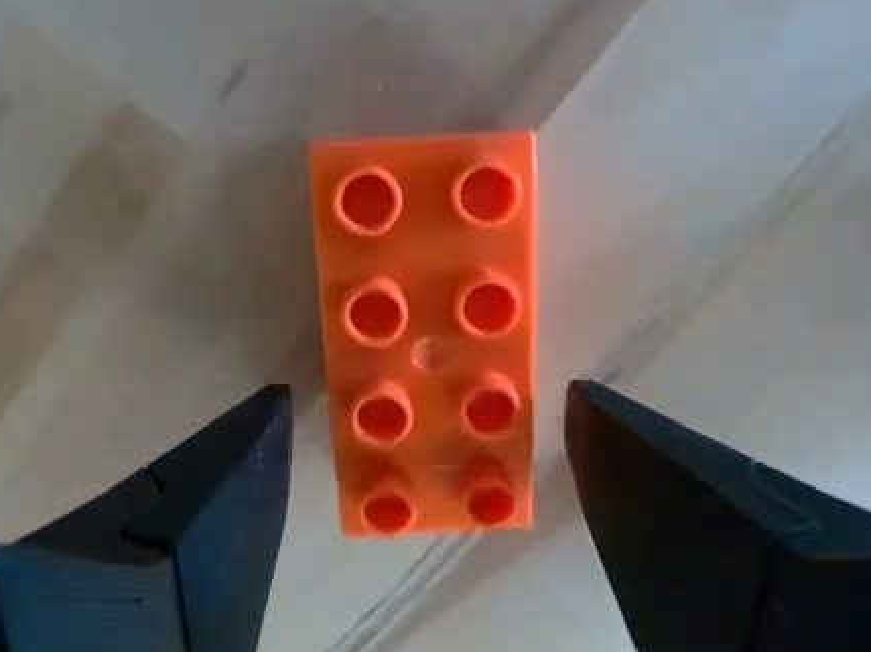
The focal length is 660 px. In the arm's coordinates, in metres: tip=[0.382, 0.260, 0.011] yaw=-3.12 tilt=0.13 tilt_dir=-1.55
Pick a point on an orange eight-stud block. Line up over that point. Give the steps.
Orange eight-stud block: at (423, 328)
Going straight down, the gripper lands at: (439, 409)
Offset right in the image ~ -0.004 m
Offset up in the image ~ 0.017 m
Image right, in the arm's axes = (cos(yaw), sin(yaw)) = (cos(-3.12), sin(-3.12)) = (-1.000, -0.022)
Image up, in the arm's axes = (-sin(yaw), cos(yaw)) = (0.022, -1.000)
Move = offset right * image right + offset up * image up = -0.004 * (-1.000, -0.022) + 0.017 * (0.022, -1.000) = (0.004, -0.017) m
Target = tip + move = (0.382, 0.260) + (0.004, -0.017) = (0.386, 0.243) m
Distance to move = sqrt(0.004**2 + (-0.017)**2) = 0.017 m
Lined up before the move (within 0.02 m)? 0.017 < 0.02, so yes
